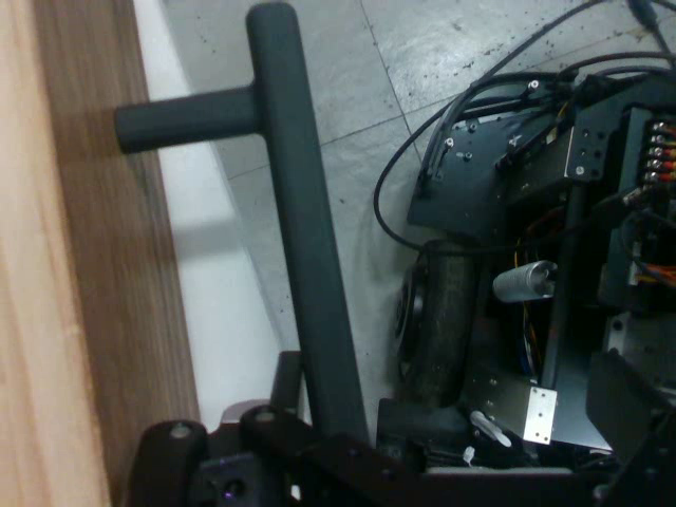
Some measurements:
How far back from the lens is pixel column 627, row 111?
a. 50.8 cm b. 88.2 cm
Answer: a
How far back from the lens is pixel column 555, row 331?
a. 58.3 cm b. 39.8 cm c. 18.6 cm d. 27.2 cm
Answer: a
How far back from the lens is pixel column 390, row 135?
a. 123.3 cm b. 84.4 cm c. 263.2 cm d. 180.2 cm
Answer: b
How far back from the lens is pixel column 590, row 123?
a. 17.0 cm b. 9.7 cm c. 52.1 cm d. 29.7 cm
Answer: c
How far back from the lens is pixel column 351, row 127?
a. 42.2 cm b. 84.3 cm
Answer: b
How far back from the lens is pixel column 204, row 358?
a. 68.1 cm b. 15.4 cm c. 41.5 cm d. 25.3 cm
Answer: d
